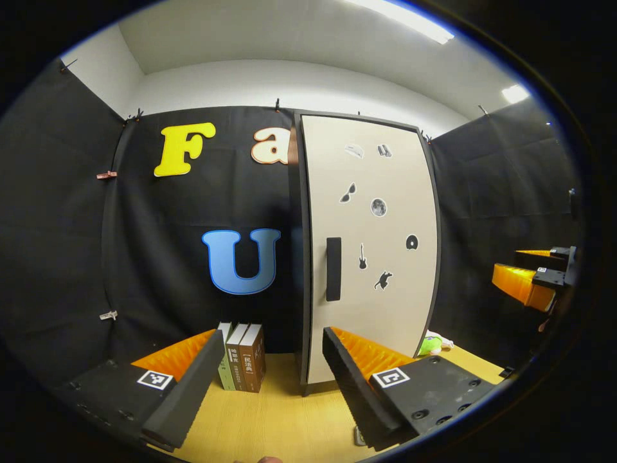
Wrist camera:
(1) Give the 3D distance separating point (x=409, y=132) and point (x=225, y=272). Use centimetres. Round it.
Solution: Approximately 88cm.
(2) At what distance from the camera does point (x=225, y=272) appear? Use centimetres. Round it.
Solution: Approximately 78cm.
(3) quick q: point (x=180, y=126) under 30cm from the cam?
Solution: No.
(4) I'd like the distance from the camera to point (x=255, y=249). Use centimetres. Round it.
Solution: Approximately 83cm.
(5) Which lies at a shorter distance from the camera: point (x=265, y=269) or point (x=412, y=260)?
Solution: Point (x=412, y=260).
